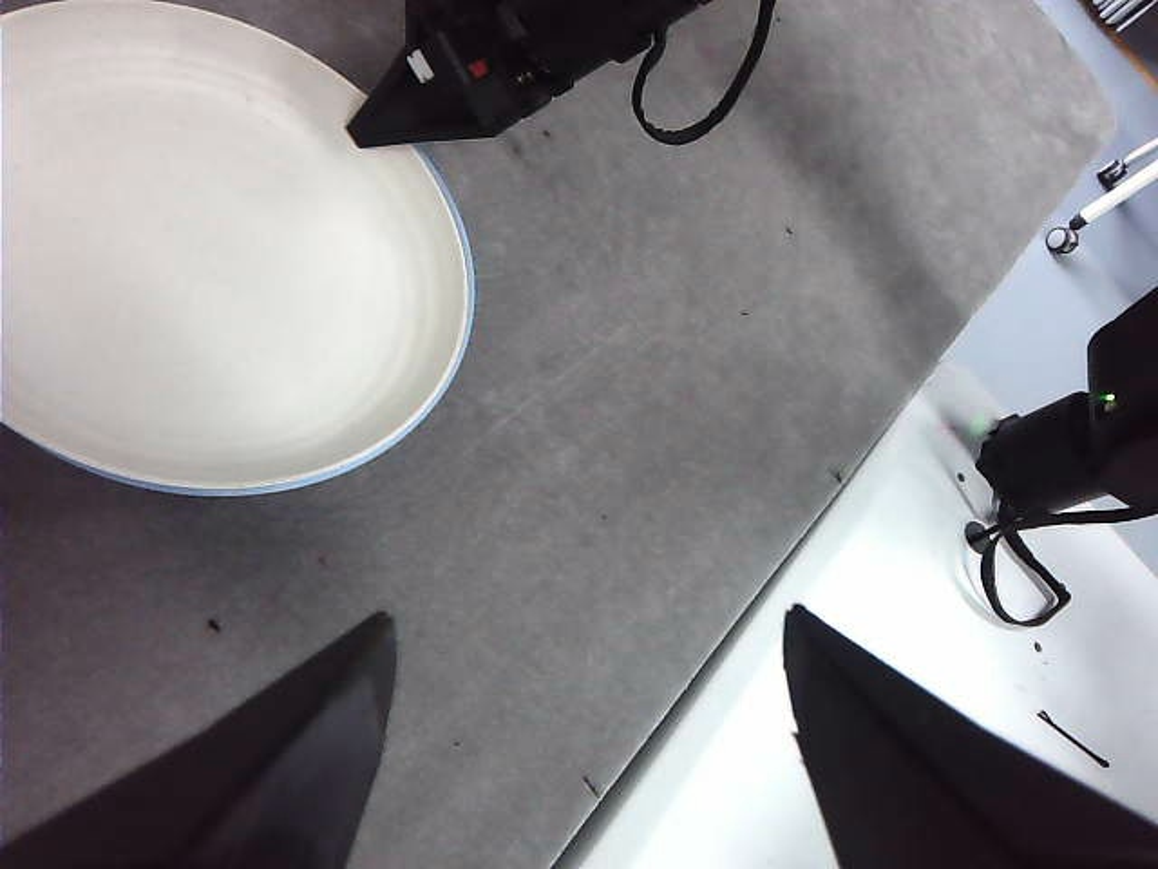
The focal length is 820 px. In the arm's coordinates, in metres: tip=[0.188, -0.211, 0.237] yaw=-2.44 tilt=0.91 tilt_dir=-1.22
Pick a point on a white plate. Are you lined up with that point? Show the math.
White plate: at (199, 254)
Where the gripper would land if lowered straight down: (360, 772)
Offset right in the image ≈ -0.088 m
Offset up in the image ≈ 0.176 m
Image right, in the arm's axes = (cos(yaw), sin(yaw)) = (cos(-2.44), sin(-2.44)) = (-0.764, -0.645)
Image up, in the arm's axes = (-sin(yaw), cos(yaw)) = (0.645, -0.764)
Move = offset right × image right + offset up × image up = -0.088 × (-0.764, -0.645) + 0.176 × (0.645, -0.764) = (0.181, -0.078) m
New position = tip + move = (0.188, -0.211) + (0.181, -0.078) = (0.369, -0.289) m
Distance to move = √(0.181² + (-0.078)²) = 0.197 m
Lined up (within 0.02 m)? 0.197 ≥ 0.02, so no
